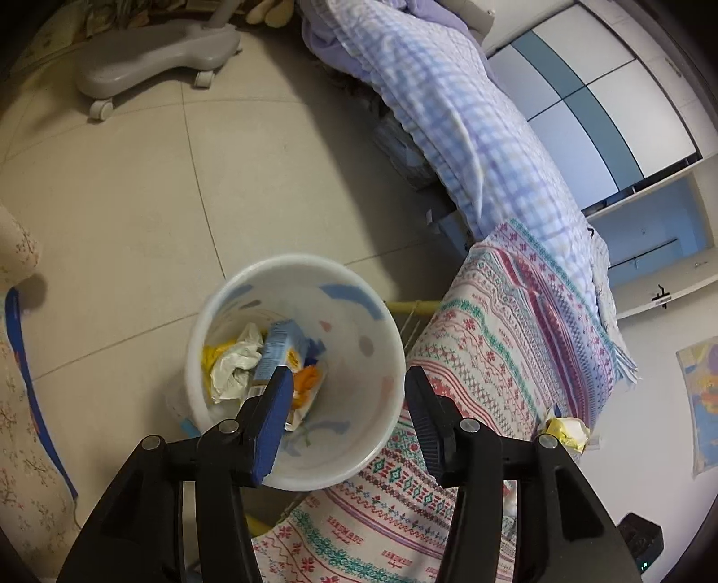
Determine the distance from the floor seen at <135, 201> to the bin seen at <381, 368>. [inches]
The distance of the floor seen at <135, 201> from the bin seen at <381, 368> is about 21.3 inches.
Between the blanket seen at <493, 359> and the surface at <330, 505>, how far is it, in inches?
The Euclidean distance from the surface at <330, 505> to the blanket seen at <493, 359> measures 9.9 inches.
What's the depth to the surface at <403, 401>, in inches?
In camera coordinates, the surface at <403, 401> has a depth of 9.2 inches.
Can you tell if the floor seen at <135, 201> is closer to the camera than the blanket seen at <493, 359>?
no
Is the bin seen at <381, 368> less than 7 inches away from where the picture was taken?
no
